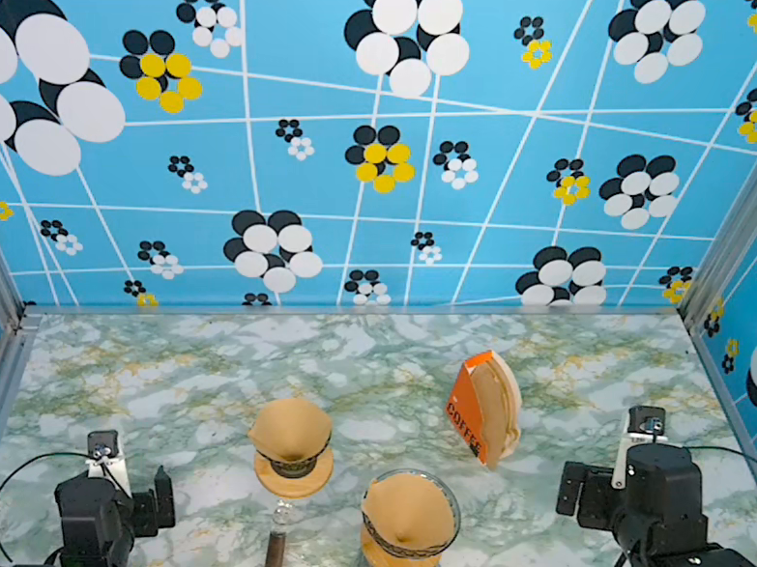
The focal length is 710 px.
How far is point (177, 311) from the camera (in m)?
1.232
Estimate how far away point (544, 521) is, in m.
0.980
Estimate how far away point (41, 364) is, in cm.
115.7
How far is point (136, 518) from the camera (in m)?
0.865
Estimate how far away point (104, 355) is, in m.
1.171
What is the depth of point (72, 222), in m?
1.135
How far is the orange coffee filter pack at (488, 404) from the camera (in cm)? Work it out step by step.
Physical span ≈ 14.6 cm
Edges: (465, 359), (511, 450)
Span in pixels = √((511 - 465)² + (450 - 359)²) = 102 px
Distance = focal length · physical span / span in pixels = 710 · 14.6 / 102 = 101.6 cm
